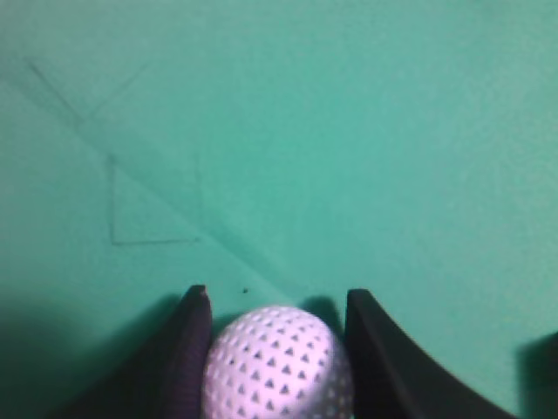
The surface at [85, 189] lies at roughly sixteen centimetres from the camera.
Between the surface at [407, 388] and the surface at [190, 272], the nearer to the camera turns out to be the surface at [407, 388].
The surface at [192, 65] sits sixteen centimetres from the camera.
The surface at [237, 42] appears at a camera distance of sixteen centimetres.
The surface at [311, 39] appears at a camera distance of sixteen centimetres.
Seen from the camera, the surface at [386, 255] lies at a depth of fifteen centimetres.
